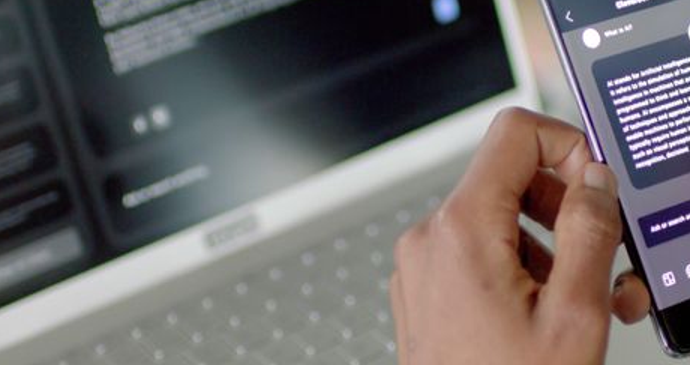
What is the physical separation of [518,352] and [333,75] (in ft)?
1.19

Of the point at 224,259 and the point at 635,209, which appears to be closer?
the point at 635,209

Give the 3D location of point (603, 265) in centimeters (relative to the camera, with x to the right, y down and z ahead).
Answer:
(12, 4, 67)

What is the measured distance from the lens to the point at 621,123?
77cm

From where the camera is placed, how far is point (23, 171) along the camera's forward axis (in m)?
0.88

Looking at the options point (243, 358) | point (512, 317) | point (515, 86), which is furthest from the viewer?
point (515, 86)

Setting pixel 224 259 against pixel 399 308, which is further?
pixel 224 259

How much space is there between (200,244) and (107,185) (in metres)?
0.07

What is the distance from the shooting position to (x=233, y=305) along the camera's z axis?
909 mm

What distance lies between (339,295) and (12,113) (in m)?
0.23

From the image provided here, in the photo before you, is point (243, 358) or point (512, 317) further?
point (243, 358)

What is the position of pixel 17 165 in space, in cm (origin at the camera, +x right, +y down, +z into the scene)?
(-20, -1, 88)

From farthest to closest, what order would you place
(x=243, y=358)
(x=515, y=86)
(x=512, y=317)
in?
(x=515, y=86)
(x=243, y=358)
(x=512, y=317)

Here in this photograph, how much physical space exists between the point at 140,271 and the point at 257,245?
0.27ft

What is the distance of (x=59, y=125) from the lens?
0.89 meters

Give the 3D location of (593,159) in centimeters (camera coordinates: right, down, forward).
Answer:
(13, -1, 75)

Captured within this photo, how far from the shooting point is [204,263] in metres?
0.94

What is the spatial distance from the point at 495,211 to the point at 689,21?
183 millimetres

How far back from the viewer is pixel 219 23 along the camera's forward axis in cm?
93

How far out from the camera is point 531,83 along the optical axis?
1.03 meters

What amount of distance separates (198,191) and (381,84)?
0.15 metres

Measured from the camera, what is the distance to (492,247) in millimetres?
685

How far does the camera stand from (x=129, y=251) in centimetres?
91
